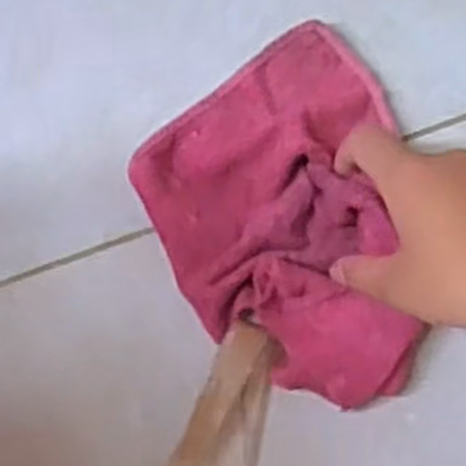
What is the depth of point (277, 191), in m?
0.457
